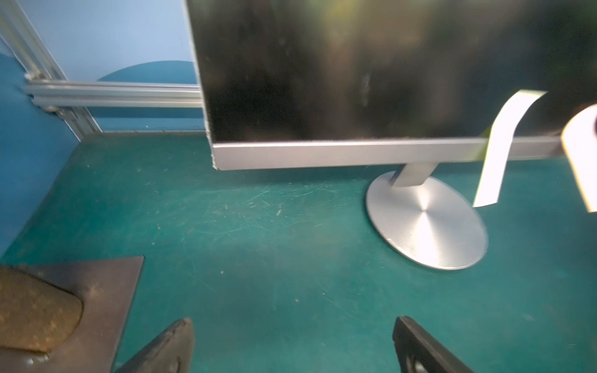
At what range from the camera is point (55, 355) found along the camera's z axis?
0.678 ft

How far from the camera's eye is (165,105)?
1.256ft

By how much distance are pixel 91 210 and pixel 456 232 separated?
56.2 cm

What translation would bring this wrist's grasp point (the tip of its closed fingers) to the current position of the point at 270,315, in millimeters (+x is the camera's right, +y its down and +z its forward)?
(-29, 81, 155)

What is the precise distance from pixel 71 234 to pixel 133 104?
222 mm

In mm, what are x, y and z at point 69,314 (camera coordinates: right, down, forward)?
(-234, 113, 214)

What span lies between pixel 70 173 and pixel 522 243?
0.762m

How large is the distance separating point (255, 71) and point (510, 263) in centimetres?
43.7

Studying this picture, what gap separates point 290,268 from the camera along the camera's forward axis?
0.935 ft

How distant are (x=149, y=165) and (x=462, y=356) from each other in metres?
0.528

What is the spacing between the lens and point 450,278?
296 mm

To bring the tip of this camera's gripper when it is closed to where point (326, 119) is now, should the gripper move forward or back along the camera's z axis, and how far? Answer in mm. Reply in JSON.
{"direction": "forward", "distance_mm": 39}

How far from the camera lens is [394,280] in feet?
0.941

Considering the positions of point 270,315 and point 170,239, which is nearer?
point 270,315

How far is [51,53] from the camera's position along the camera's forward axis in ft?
1.126

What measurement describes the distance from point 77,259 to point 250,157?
0.301 meters

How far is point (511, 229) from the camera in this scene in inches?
14.06

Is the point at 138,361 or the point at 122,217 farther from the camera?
the point at 122,217

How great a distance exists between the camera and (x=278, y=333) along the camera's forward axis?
23.9 cm

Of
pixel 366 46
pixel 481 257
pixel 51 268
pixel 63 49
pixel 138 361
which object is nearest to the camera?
pixel 138 361

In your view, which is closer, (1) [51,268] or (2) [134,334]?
(2) [134,334]

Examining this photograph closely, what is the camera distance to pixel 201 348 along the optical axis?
225 mm

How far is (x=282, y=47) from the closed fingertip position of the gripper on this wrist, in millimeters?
124

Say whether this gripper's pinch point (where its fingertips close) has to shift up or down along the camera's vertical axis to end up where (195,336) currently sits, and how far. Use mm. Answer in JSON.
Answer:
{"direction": "down", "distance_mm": 93}

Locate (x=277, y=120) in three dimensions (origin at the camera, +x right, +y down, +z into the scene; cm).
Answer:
(-1.1, -4.4, 12.8)

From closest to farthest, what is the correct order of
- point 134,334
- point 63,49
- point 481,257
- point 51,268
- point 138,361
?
point 138,361, point 134,334, point 51,268, point 481,257, point 63,49

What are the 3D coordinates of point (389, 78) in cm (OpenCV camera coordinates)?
(5.7, -6.7, 12.6)
